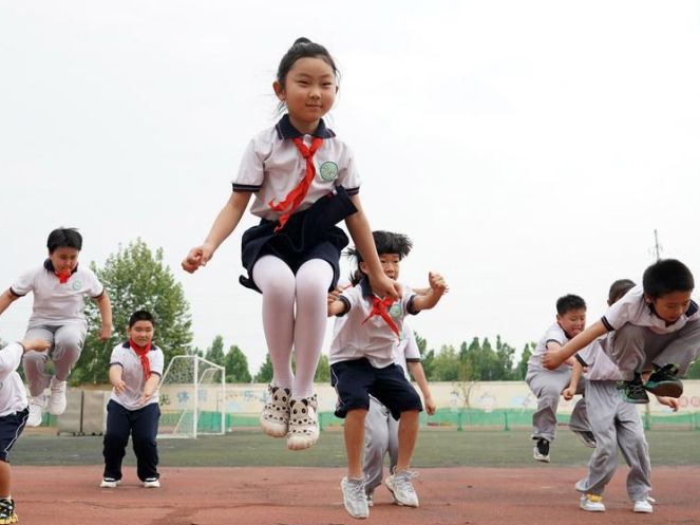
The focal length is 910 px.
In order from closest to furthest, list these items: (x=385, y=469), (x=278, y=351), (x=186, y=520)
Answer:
(x=278, y=351), (x=186, y=520), (x=385, y=469)

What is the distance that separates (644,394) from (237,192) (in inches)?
156

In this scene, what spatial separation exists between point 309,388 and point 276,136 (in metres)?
1.58

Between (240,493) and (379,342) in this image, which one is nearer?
(379,342)

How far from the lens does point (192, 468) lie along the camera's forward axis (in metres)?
14.4

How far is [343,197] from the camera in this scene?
18.3ft

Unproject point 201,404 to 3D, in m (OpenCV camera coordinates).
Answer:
(-6.27, 5.95, 38.27)

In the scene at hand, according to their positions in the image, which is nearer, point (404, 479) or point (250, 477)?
point (404, 479)

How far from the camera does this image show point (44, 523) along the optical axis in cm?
726

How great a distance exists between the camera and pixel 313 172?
5.45m

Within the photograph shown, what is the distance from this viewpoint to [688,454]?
1819 cm

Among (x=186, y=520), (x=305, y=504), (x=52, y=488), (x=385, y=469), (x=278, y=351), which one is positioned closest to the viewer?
(x=278, y=351)

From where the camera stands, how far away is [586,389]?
9.61m

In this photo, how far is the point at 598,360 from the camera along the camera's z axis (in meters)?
9.48

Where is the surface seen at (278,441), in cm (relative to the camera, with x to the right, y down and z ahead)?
(-201, 498, 2545)

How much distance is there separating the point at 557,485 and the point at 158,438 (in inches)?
739

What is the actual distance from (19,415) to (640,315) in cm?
534

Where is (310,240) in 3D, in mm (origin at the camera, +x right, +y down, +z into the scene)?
(-238, -135, 5545)

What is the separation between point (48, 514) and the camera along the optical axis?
782 cm

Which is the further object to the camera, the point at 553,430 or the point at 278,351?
the point at 553,430

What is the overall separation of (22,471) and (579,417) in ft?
26.2

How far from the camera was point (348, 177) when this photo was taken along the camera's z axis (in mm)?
5632

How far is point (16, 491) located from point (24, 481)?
1580 millimetres
